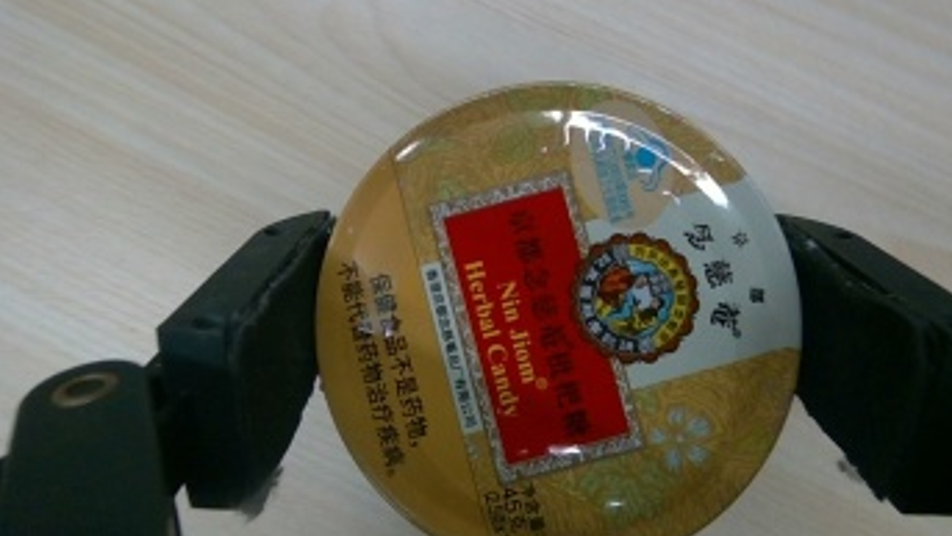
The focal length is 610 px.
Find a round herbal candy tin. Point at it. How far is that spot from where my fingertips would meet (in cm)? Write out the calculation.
Where the fingertips would meet: pixel (543, 248), depth ≈ 11.2 cm
Round herbal candy tin: pixel (559, 298), depth ≈ 7.9 cm
Forward = object depth - fingertip depth = 7.9 - 11.2 = -3.3 cm
Right of the fingertips ≈ -0.1 cm
Down from the fingertips ≈ 0.5 cm
Total distance = sqrt(forward^2 + right^2 + down^2) = sqrt((-3.3)^2 + (-0.1)^2 + 0.5^2) = 3.3 cm
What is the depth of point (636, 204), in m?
0.079
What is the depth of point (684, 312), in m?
0.078
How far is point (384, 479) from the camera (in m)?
0.077
